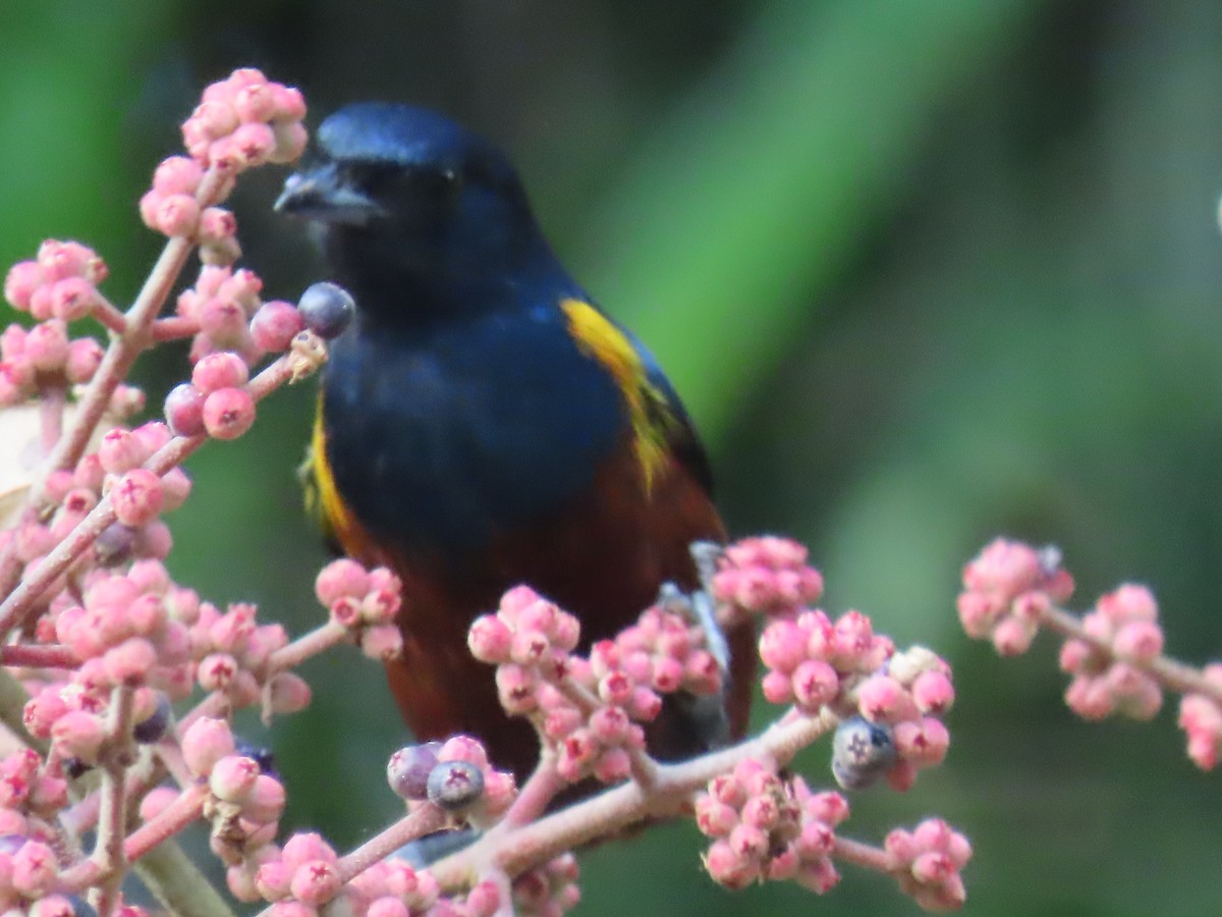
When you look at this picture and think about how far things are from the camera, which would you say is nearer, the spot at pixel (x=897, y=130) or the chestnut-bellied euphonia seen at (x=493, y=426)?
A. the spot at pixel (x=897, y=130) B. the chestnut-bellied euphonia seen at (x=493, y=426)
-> B
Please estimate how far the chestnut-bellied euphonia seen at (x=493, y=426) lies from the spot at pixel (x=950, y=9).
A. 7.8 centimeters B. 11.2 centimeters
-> B
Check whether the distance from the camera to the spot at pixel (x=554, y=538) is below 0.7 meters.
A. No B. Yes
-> B
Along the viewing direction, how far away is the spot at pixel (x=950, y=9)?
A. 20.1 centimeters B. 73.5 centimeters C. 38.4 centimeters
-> C
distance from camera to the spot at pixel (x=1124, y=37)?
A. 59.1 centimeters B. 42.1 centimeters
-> B
